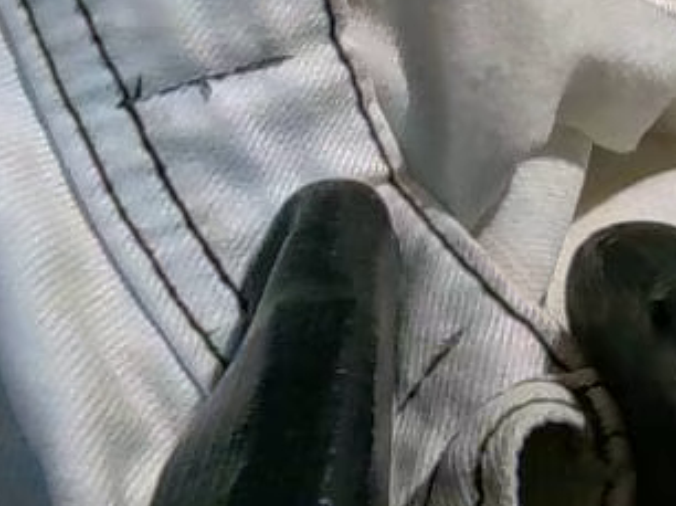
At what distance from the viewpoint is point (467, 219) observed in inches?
4.11

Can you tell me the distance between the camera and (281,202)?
0.10 m

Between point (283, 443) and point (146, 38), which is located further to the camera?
point (146, 38)

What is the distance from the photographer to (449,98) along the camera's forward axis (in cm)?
10.6

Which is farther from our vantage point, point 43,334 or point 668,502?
point 43,334

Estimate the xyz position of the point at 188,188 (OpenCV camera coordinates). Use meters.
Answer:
(-0.016, -0.007, 0.100)

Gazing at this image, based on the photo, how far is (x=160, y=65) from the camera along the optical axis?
0.343ft

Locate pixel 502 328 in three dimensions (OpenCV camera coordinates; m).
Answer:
(0.016, 0.007, 0.088)

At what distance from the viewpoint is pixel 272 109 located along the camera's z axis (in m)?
0.10

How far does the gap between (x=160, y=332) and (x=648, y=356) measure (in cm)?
4.8

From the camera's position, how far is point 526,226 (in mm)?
102

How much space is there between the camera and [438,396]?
0.09m

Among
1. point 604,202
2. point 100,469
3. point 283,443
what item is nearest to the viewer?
point 283,443

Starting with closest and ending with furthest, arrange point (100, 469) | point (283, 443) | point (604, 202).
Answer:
point (283, 443) < point (100, 469) < point (604, 202)

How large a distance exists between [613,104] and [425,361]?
4.3 centimetres

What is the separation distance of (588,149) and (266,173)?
0.134ft

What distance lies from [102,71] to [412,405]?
0.172 feet

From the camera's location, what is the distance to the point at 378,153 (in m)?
0.10

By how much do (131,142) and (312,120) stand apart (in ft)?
0.07

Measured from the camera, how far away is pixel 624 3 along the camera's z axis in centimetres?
10.6

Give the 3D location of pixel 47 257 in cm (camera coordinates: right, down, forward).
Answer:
(-2.9, 0.0, 9.4)

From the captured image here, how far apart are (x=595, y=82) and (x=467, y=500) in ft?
0.18
